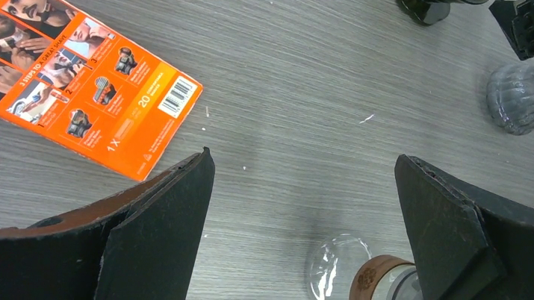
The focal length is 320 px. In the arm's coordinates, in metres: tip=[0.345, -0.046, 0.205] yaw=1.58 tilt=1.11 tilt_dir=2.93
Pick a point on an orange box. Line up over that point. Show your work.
Orange box: at (89, 91)
Spot straight below the gripper: (230, 174)
Gap right in the picture ≈ -0.122 m
Gap up in the picture ≈ 0.065 m
Picture right, in the arm's axes = (cos(yaw), sin(yaw)) = (cos(1.58), sin(1.58)) = (-0.009, 1.000)
Picture up, in the arm's axes = (-sin(yaw), cos(yaw)) = (-1.000, -0.009)
Move = gap right · picture right + gap up · picture up = -0.122 · (-0.009, 1.000) + 0.065 · (-1.000, -0.009) = (-0.064, -0.123) m
New position = tip + move = (0.345, -0.046) + (-0.064, -0.123) = (0.281, -0.169) m
Distance to move = √((-0.064)² + (-0.123)²) = 0.139 m
Already lined up (within 0.02 m)? 0.139 ≥ 0.02, so no
